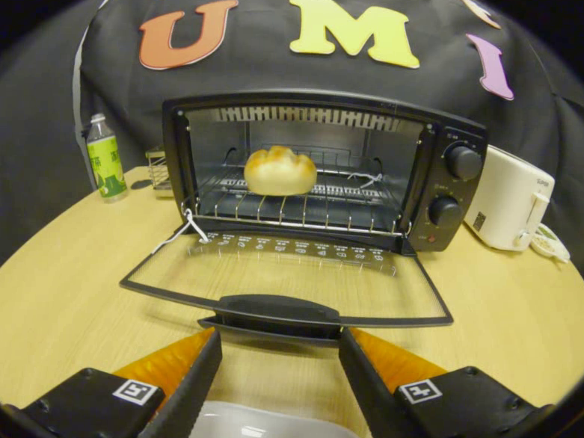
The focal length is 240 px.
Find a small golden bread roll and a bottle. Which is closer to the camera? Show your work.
Small golden bread roll: at (280, 171), depth ≈ 22.2 cm
Bottle: at (100, 139), depth ≈ 31.8 cm
Compare the depths: 22.2 < 31.8
Answer: small golden bread roll
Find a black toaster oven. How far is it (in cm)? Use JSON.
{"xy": [389, 197], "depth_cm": 28.8}
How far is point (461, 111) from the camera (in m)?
0.429
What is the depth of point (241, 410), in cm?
12.3
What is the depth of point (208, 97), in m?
0.181
